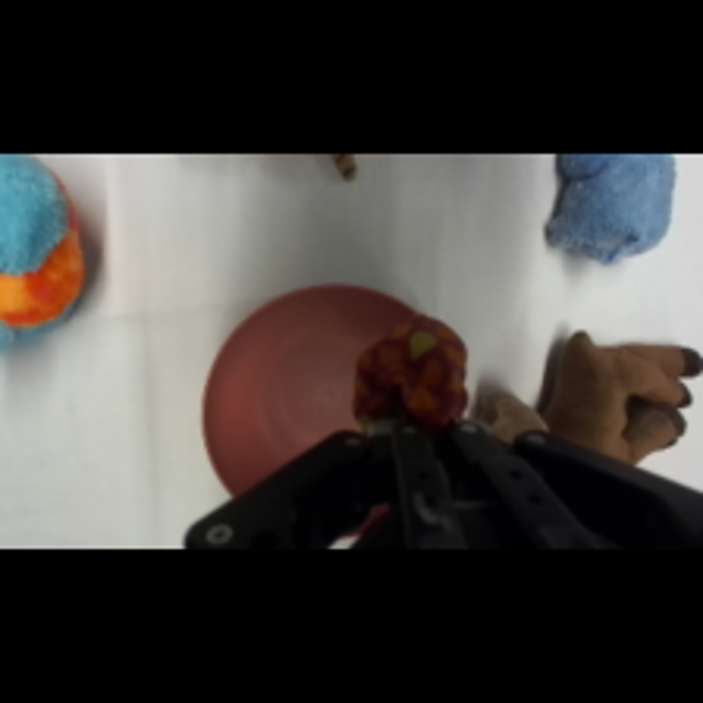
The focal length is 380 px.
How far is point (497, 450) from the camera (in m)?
0.109
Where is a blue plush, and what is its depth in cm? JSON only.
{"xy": [613, 205], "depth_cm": 27.0}
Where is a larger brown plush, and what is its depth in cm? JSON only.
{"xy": [619, 393], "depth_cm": 29.5}
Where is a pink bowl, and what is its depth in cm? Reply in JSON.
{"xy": [284, 400], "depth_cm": 29.8}
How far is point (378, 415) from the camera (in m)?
0.144
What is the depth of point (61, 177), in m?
0.271
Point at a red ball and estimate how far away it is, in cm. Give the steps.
Position in the image: (412, 371)
Edges: (356, 373), (466, 373)
Apparent size = 466 - 356 = 110 px
Actual size ≈ 4.2 cm
Depth = focal length × actual size / apparent size = 380 × 4.2 / 110 = 14.5 cm
